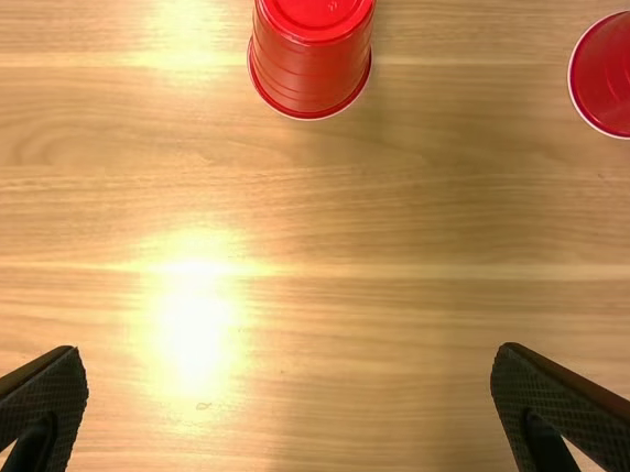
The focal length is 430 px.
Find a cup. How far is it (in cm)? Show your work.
Pixel: (600, 75)
Edges: (600, 20), (600, 131)
Span in the image = 131 - 20 = 111 px
Physical span ≈ 8.4 cm
Distance = focal length × physical span / span in the image = 430 × 8.4 / 111 = 32.5 cm
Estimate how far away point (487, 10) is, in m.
0.329
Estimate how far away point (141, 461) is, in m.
0.350
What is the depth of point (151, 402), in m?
0.348
